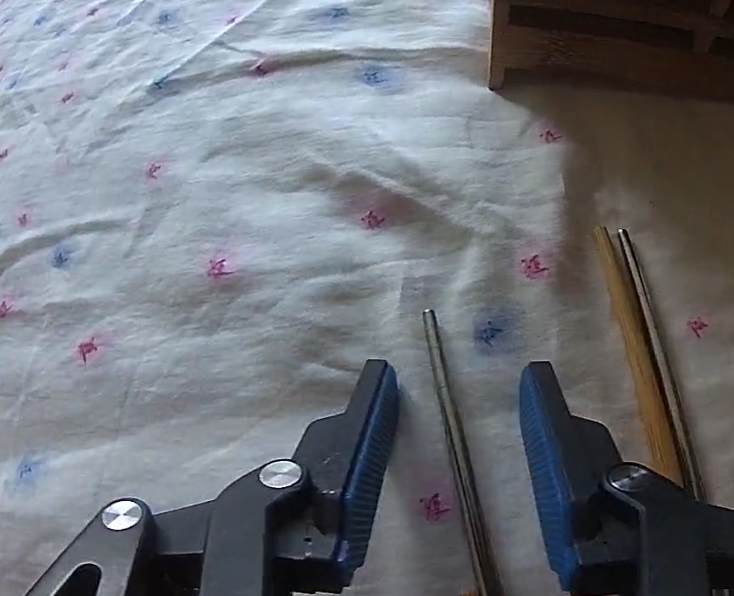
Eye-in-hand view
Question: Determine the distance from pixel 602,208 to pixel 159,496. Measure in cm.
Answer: about 14.3 cm

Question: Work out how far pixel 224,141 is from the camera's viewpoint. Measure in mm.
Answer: about 167 mm

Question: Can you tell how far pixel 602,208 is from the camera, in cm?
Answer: about 14.1 cm

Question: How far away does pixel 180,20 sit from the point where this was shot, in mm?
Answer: about 201 mm

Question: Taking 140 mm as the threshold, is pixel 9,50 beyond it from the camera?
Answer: yep

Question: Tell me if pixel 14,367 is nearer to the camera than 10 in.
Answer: yep

